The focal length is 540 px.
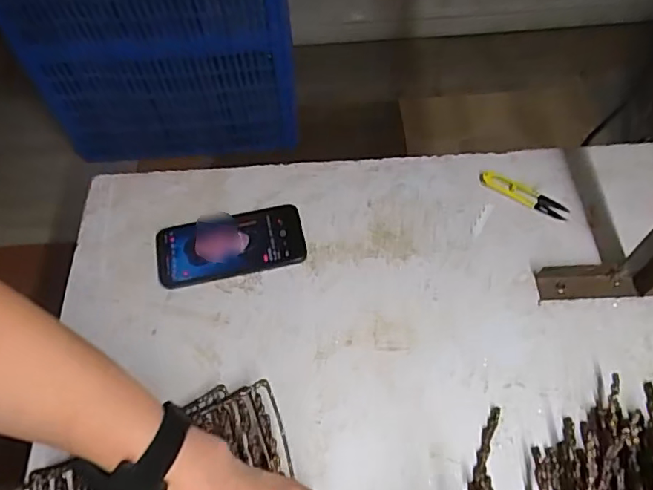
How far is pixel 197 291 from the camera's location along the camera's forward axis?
60.0cm

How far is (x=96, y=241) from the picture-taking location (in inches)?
25.08

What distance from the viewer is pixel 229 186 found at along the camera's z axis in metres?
0.66

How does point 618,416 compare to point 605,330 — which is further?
point 605,330

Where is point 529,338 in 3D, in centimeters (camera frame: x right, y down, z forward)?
(21.3, 9.8, 56.3)

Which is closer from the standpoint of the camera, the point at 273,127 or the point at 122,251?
the point at 122,251

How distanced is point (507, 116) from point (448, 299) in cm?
139.1

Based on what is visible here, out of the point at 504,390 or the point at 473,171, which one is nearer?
the point at 504,390

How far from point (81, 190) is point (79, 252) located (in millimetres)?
1159

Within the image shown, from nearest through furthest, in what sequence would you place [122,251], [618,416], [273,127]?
[618,416], [122,251], [273,127]

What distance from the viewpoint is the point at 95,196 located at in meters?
0.66

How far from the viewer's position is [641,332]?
558 millimetres

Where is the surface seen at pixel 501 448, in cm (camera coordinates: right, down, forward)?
(16.4, 19.0, 50.3)

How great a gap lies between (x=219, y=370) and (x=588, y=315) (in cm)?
39.4

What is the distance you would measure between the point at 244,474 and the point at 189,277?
0.26 meters

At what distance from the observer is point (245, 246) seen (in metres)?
0.61

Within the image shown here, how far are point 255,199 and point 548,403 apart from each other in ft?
1.29

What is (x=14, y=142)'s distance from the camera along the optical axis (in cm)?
161.1

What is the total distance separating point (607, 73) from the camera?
1747 mm

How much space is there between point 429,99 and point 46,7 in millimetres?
1147

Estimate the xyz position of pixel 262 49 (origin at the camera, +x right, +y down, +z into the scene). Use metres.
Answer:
(-0.155, -0.471, 1.292)

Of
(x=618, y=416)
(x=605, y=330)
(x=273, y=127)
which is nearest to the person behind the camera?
(x=618, y=416)

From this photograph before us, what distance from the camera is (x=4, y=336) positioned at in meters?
0.31
